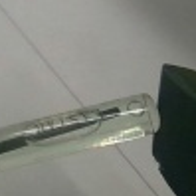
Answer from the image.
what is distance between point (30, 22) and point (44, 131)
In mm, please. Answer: Roughly 121 mm.
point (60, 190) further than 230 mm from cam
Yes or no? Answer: No.
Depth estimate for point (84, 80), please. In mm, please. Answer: It's about 184 mm away.
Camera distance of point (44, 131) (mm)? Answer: I'd say 85 mm.
